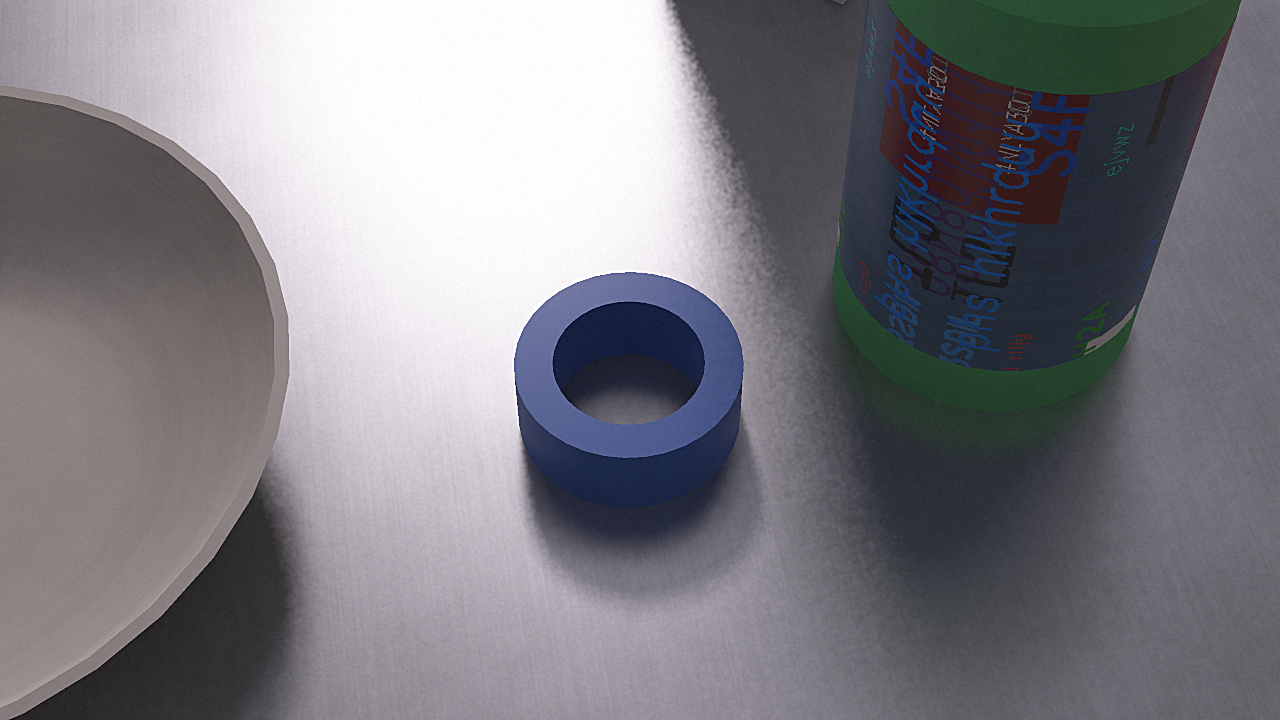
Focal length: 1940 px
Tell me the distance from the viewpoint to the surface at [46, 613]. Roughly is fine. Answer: It's about 385 mm away.
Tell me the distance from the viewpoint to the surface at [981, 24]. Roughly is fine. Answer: It's about 335 mm away.
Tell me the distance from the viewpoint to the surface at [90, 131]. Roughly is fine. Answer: It's about 430 mm away.
